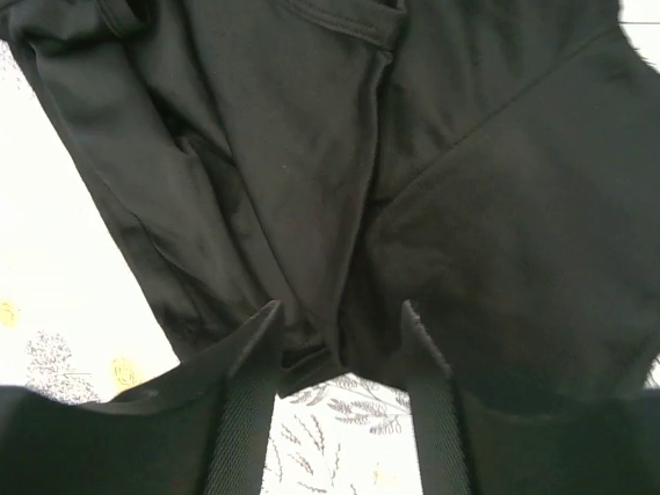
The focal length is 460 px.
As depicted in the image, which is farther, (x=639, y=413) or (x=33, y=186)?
(x=33, y=186)

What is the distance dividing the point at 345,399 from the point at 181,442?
169 millimetres

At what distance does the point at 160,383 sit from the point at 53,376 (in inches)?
10.49

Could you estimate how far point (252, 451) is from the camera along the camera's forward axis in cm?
10.4

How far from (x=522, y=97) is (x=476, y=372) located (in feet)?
0.400

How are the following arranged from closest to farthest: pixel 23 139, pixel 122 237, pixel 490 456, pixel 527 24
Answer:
pixel 490 456
pixel 527 24
pixel 122 237
pixel 23 139

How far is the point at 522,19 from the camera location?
164 millimetres

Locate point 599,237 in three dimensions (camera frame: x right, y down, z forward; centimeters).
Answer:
(10.4, -0.4, 17.1)

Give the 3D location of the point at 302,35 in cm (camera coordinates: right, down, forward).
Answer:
(-1.1, -8.9, 19.1)

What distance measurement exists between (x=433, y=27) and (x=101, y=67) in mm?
155

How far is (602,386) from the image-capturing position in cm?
17.6

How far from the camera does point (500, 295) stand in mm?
183

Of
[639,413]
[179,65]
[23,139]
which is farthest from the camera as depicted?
[23,139]

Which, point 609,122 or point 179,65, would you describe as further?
point 179,65

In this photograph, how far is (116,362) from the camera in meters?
0.275

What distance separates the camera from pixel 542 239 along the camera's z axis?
0.177 m

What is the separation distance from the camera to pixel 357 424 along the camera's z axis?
0.725ft

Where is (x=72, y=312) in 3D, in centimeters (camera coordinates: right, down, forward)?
(-15.8, 4.0, 28.3)

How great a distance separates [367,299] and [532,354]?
7.2cm

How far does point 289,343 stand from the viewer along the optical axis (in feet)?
0.706

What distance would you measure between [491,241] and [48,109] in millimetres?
236

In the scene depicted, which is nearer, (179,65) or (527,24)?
(527,24)

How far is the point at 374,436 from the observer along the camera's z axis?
21.9 cm
